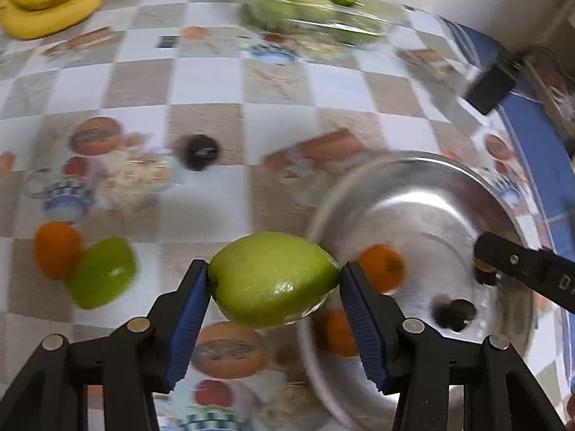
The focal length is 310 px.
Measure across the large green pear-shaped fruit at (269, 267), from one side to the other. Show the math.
Real size ≈ 3.7 cm
Opposite edges: (257, 232), (290, 323)
Size in pixels = √((290 - 257)² + (323 - 232)²) = 97 px
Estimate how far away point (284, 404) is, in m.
0.164
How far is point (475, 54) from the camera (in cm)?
39.9
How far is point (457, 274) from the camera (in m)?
0.223
